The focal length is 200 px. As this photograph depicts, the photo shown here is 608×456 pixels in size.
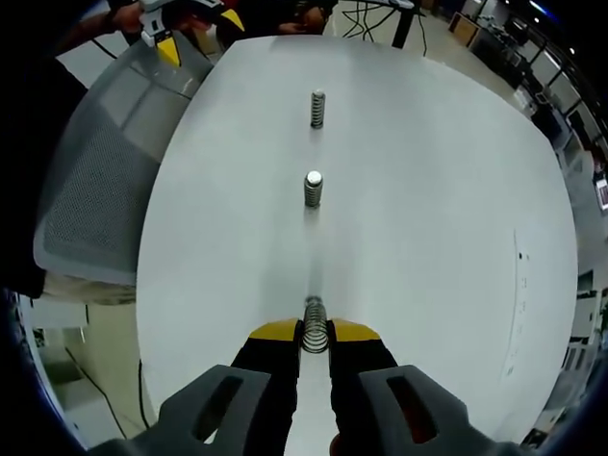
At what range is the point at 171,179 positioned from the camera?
229mm

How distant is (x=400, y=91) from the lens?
0.860ft

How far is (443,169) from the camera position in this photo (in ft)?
0.738

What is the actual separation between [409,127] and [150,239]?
0.387m

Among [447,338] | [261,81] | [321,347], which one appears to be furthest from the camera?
[261,81]

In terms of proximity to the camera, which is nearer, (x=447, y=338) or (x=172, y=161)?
(x=447, y=338)

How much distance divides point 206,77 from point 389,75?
0.360 metres

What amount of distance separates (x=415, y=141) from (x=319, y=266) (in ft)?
0.698

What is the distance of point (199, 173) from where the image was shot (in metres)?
0.228

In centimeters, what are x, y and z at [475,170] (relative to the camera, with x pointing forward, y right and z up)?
(22.6, 26.8, 9.2)

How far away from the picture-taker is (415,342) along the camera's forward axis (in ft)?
0.579

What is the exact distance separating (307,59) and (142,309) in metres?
0.483

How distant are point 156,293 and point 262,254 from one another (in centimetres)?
15.1

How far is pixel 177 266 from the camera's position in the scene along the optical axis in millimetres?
202

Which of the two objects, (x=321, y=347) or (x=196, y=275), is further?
(x=196, y=275)

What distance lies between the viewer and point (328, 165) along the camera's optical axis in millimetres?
226

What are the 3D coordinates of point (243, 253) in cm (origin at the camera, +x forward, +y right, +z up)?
(20.4, -6.2, -2.6)

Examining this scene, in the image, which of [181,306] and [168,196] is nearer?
[181,306]

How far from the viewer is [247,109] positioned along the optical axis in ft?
0.827

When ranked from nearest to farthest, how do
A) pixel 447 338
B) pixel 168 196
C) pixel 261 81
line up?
pixel 447 338 → pixel 168 196 → pixel 261 81

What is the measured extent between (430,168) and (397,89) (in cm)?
16.3

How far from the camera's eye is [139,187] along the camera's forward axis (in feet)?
0.813

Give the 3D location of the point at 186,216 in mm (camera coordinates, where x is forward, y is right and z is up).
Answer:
(215, -141, 14)
